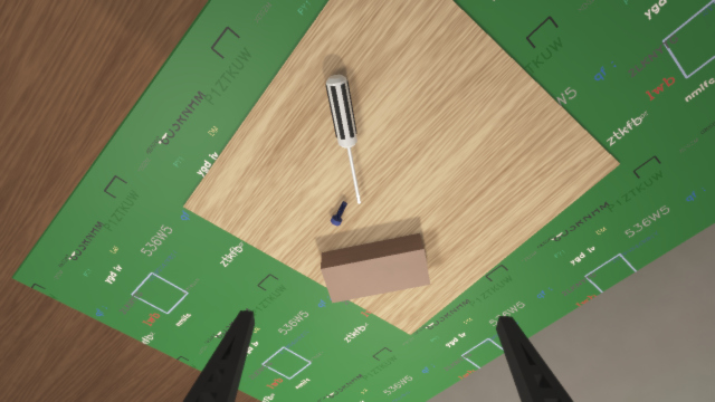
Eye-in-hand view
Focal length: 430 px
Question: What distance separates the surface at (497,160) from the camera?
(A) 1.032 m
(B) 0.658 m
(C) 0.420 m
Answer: (C)

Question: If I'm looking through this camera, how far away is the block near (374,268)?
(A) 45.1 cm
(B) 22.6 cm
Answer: (A)

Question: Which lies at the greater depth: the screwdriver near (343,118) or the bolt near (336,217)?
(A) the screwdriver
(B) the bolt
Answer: (B)

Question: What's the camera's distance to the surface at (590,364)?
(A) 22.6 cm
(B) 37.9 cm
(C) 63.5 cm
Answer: (C)

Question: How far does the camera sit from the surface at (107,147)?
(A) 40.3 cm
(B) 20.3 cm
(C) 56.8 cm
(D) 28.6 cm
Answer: (A)

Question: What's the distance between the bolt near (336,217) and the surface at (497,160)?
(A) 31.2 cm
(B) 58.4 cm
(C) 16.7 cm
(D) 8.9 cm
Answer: (C)

